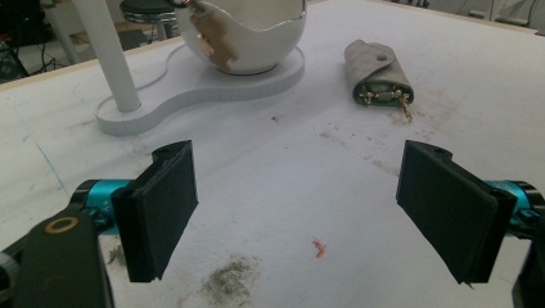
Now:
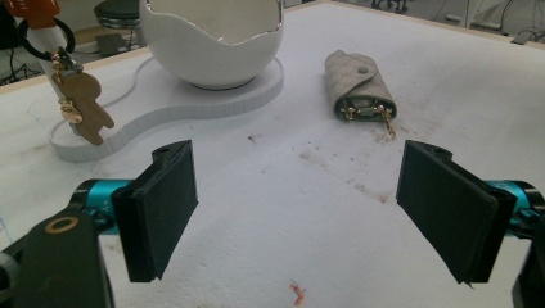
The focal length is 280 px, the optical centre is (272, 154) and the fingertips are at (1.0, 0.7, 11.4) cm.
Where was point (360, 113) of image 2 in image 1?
[378, 97]
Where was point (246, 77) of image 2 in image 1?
[270, 63]
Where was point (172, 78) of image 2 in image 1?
[201, 64]
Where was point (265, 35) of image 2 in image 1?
[289, 22]
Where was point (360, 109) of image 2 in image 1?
[378, 94]
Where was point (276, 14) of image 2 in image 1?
[300, 3]
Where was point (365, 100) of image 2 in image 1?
[383, 85]
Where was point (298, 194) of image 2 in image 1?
[319, 167]
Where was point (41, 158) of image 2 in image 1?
[88, 132]
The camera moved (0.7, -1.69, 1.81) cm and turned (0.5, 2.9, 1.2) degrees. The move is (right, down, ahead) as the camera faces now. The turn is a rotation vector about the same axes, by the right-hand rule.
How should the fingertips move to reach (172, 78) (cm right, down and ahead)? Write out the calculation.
Match in image 1: (201, 64)
Lens distortion: small
Corrected for the turn = (201, 64) rotated by (-0.5, -2.9, -1.2) degrees = (184, 67)
Shift in x = 184 - 172 = 12 px
Pixels from centre = 184 - 272 = -88 px
Depth = (focal length · move right - pixels from centre · move ahead) / shift = (280 · 0.7 - (-88) · 1.81) / 12 = (196 - (-159.28)) / 12 = 355.28 / 12 = 29.6 cm
Right of the camera = (x - centre x) · depth / focal length = (172 - 272) · 29.6 / 280 = -10.6 cm
Down from the camera = (y - centre y) · depth / focal length = (78 - 154) · 29.6 / 280 = -8.0 cm
From the fingertips = (right, down, depth) - fingertips = (-10.6, -8.0, 29.6) - (1.0, 0.7, 11.4) = (-11.6, -8.7, 18.2) cm
Between the fingers? no
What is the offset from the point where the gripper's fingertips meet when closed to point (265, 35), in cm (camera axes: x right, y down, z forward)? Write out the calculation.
Match in image 1: (289, 22)
Lens distortion: small
Corrected for the turn = (289, 22) rotated by (-0.5, -2.9, -1.2) degrees = (272, 25)
Shift in y = 25 - 35 = -10 px
Pixels from centre = 25 - 154 = -129 px
Depth = (focal length · move down - pixels from centre · move ahead) / shift = (280 · (-1.69) - (-129) · 1.81) / (-10) = (-473.2 - (-233.49)) / (-10) = -239.71 / (-10) = 24.0 cm
Right of the camera = (x - centre x) · depth / focal length = (265 - 272) · 24.0 / 280 = -0.6 cm
Down from the camera = (y - centre y) · depth / focal length = (35 - 154) · 24.0 / 280 = -10.2 cm
From the fingertips = (right, down, depth) - fingertips = (-0.6, -10.2, 24.0) - (1.0, 0.7, 11.4) = (-1.6, -10.9, 12.6) cm
Between the fingers? no
